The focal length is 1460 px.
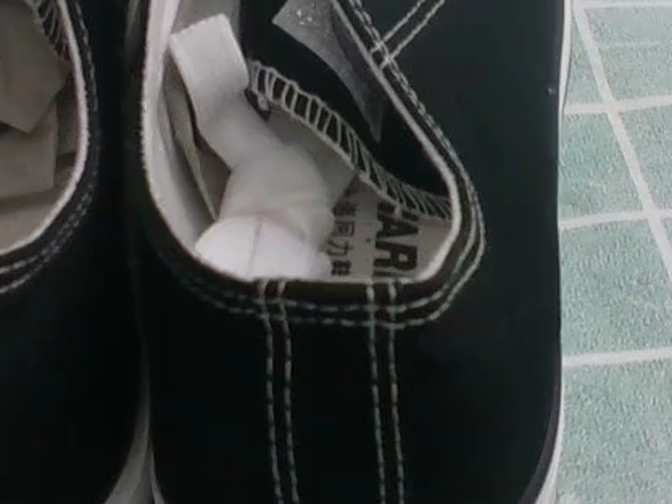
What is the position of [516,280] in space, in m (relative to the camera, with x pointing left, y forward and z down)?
(-0.024, 0.196, 0.004)

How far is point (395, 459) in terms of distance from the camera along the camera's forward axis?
0.197m

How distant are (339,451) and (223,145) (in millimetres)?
49

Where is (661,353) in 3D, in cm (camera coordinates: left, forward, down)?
(-6.6, 29.3, 2.1)

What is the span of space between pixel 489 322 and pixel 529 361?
0.015 m

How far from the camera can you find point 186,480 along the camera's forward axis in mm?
212

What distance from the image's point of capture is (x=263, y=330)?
185 millimetres

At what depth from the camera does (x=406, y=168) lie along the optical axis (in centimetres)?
20.3

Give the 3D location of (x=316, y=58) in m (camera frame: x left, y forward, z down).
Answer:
(0.003, 0.211, -0.028)

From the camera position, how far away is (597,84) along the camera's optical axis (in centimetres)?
35.6

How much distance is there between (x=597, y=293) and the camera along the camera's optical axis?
30.6cm

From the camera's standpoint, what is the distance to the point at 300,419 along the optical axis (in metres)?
0.192

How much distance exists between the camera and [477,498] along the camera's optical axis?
20.8cm

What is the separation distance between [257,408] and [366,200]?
0.121 ft

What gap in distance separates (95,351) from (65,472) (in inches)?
0.77

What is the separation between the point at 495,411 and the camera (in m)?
0.199

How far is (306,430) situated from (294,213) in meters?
0.032
